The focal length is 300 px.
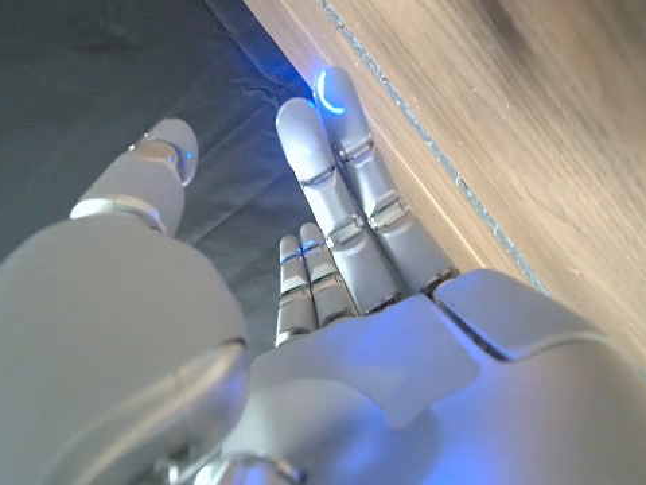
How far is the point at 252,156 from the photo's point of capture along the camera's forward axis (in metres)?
0.53

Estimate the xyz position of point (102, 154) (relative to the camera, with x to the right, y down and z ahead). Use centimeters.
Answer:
(-37.5, -13.8, 52.7)

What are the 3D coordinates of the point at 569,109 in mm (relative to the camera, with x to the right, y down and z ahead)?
(109, -54, 132)

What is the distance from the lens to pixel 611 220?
0.15 metres

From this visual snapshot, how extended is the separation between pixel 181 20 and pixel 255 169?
258 millimetres

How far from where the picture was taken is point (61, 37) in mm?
523

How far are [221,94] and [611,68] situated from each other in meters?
0.53

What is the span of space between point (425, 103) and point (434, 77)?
0.03m

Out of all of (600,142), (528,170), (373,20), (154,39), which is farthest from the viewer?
(154,39)

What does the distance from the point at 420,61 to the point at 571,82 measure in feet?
0.33

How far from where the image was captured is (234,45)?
0.52 meters

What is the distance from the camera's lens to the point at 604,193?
0.473ft

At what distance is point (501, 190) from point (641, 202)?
0.305 feet

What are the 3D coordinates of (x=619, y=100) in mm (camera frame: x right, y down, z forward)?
(112, -49, 112)

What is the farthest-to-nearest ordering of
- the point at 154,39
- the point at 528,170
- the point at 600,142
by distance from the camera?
the point at 154,39
the point at 528,170
the point at 600,142

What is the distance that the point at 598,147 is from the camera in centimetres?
13.2

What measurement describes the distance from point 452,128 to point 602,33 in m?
0.12

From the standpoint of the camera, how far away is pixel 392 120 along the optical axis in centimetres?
31.0

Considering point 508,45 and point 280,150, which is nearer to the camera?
point 508,45

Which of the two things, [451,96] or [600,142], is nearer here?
[600,142]

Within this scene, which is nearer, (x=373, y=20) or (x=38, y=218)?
(x=373, y=20)

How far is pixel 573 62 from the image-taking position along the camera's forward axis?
0.385 ft

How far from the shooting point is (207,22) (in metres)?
0.52
